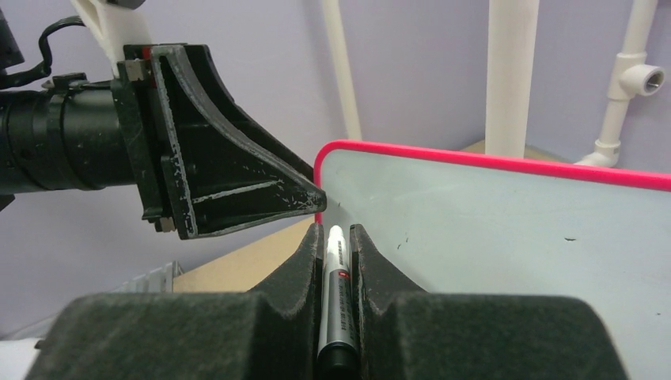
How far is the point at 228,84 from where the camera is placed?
52.7 centimetres

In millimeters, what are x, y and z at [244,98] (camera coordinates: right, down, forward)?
(-154, -153, 546)

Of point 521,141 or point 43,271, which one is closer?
point 521,141

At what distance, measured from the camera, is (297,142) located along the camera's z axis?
2.010ft

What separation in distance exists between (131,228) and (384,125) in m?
0.479

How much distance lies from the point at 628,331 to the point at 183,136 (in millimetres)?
184

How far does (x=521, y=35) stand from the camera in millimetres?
189

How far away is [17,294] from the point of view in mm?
536

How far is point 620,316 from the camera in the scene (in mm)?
32

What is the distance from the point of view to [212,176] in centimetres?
18.9

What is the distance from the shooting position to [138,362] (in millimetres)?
30

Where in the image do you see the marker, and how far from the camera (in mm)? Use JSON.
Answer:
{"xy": [336, 273], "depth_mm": 113}

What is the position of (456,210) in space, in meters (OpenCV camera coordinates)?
(0.064, 0.009, 0.190)

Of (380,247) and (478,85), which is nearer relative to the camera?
(380,247)

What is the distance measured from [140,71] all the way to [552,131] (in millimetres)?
704

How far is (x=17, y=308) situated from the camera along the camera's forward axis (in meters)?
0.545

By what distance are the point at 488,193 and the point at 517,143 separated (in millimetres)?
69

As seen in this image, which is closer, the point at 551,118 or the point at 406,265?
the point at 406,265
